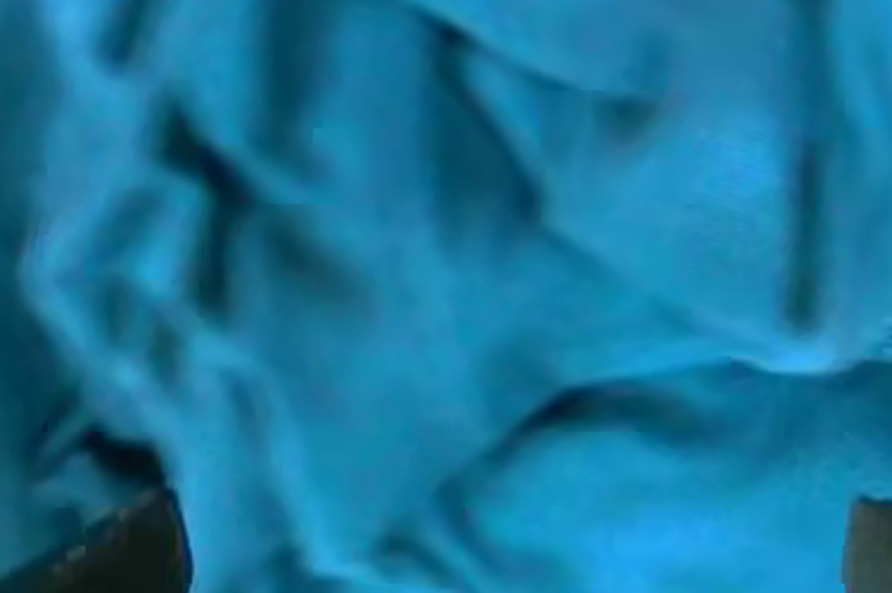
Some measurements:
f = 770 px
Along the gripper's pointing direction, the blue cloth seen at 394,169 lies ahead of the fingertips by 0.102 m.
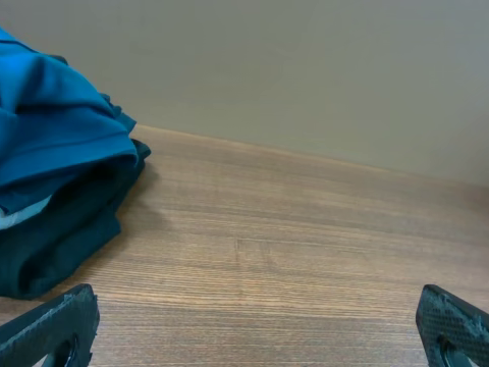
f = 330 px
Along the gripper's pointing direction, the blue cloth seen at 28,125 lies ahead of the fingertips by 0.170 m.
